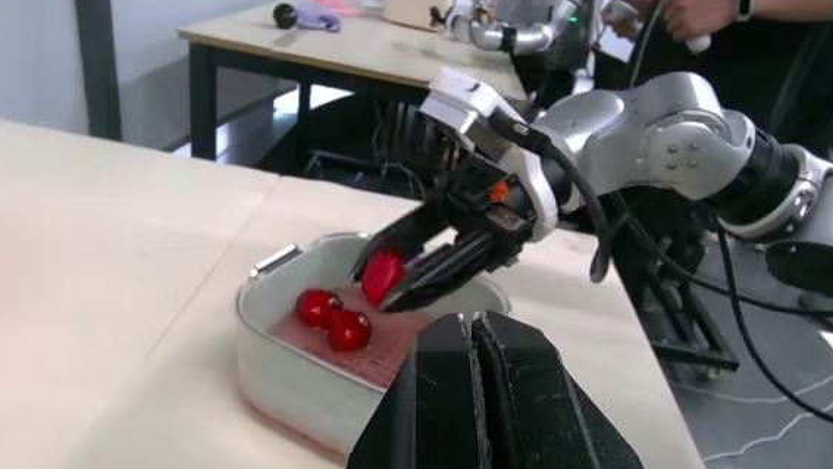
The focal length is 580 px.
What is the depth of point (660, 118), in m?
0.327
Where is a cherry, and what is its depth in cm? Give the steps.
Location: (315, 306)
Edges: (304, 322), (327, 292)
Span in the image = √((327 − 304)² + (322 − 292)²) = 38 px
Real span ≈ 2.5 cm
Depth = focal length × real span / span in the image = 580 × 2.5 / 38 = 38.2 cm
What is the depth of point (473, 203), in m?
0.323
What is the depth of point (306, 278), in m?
0.406
